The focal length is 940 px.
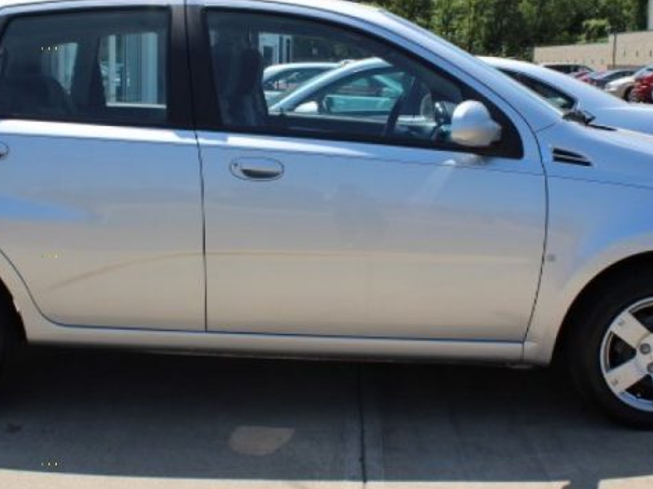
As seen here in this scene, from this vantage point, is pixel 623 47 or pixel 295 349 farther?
pixel 623 47

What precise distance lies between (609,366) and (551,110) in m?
1.14

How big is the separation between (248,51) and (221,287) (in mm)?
1059

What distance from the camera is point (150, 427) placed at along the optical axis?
4217 mm

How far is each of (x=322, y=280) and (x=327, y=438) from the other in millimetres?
697

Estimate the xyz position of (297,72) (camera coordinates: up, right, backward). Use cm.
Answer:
(83, -14, -449)

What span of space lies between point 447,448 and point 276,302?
0.95 meters

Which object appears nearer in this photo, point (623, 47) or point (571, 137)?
point (571, 137)

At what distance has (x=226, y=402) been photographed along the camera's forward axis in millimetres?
4498

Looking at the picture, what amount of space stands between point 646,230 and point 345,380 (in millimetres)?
1717

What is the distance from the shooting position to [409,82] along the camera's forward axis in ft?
13.5

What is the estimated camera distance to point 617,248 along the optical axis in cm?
390

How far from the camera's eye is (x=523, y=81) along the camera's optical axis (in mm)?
7255

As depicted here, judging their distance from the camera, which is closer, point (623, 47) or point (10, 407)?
point (10, 407)

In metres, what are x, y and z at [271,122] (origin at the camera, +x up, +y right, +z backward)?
(0.53, -0.24, -4.05)

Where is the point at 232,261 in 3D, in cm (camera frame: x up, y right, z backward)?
(-7, -40, -397)

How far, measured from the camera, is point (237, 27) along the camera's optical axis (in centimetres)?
413

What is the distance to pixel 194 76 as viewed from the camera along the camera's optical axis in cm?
405

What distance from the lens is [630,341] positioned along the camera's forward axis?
4041 millimetres

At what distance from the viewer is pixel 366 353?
4.08 metres

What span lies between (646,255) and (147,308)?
2.16 m
